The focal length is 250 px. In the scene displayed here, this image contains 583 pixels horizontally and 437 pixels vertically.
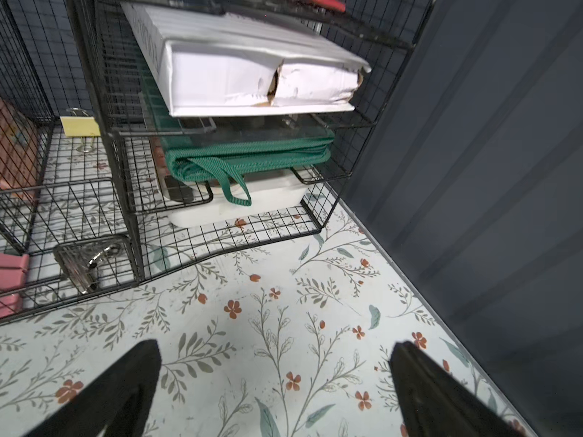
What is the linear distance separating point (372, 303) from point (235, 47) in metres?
0.272

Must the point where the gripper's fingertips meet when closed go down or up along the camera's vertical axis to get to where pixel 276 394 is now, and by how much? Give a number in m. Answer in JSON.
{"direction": "down", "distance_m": 0.088}

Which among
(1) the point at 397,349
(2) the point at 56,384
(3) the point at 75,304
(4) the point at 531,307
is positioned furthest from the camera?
(4) the point at 531,307

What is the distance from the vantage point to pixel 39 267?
21.4cm

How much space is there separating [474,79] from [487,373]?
0.333 metres

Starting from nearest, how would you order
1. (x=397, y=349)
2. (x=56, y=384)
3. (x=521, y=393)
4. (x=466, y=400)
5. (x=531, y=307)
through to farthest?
(x=466, y=400), (x=397, y=349), (x=56, y=384), (x=531, y=307), (x=521, y=393)

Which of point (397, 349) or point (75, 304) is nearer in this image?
point (397, 349)

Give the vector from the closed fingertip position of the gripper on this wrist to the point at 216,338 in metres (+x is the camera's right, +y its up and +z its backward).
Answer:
(-0.064, -0.053, -0.125)

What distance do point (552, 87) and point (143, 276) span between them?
41.2 cm

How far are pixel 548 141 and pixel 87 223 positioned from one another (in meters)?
0.475

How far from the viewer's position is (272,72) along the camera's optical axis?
187 mm

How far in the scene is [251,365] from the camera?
21.5cm

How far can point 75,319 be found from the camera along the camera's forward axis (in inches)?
7.87

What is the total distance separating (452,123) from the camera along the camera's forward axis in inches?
12.09

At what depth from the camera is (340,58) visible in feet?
0.672

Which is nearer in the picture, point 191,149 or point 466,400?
point 466,400

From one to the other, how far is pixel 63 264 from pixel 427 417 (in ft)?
0.887

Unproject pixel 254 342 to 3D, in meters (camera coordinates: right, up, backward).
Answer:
(-0.035, -0.108, -0.228)

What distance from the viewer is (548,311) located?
0.267 meters

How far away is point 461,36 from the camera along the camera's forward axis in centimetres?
28.4

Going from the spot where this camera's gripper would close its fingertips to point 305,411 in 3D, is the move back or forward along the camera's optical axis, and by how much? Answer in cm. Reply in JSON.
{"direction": "forward", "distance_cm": 10.8}

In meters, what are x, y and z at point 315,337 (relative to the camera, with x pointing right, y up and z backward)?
(0.022, -0.110, -0.246)

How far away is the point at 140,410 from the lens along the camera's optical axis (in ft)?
0.269

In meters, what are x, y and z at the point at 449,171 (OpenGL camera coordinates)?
(0.198, 0.056, -0.319)

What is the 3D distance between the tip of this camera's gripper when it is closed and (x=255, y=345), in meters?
0.147

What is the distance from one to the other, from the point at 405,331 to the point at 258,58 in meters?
0.288

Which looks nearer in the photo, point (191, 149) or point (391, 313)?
point (191, 149)
